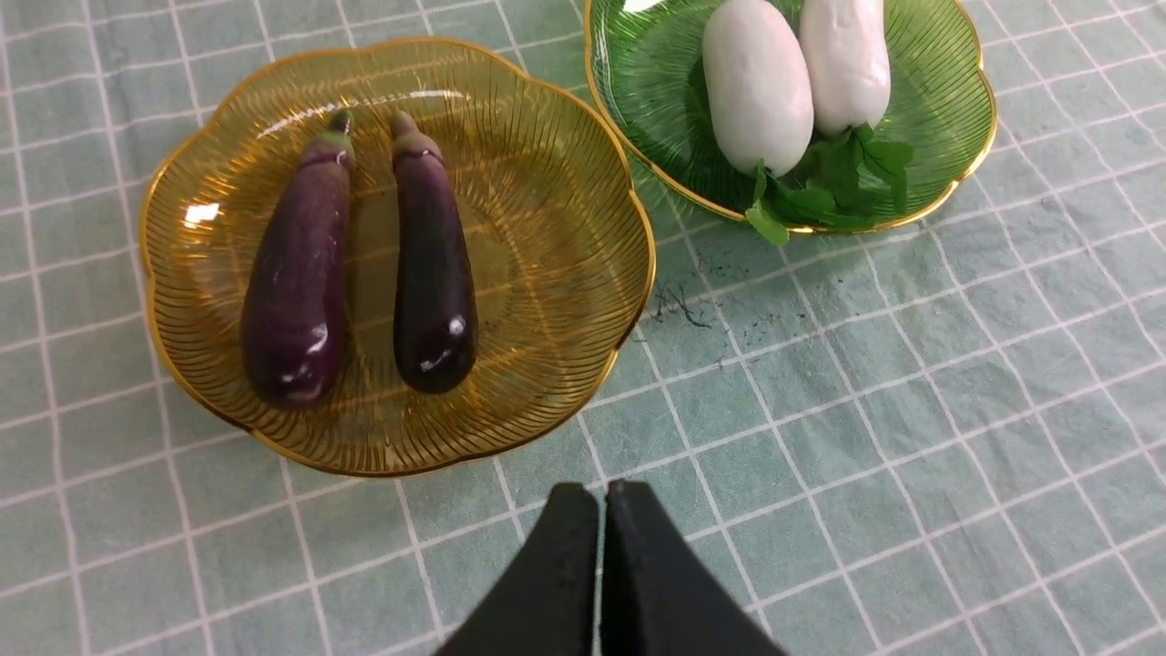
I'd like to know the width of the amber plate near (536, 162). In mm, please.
245
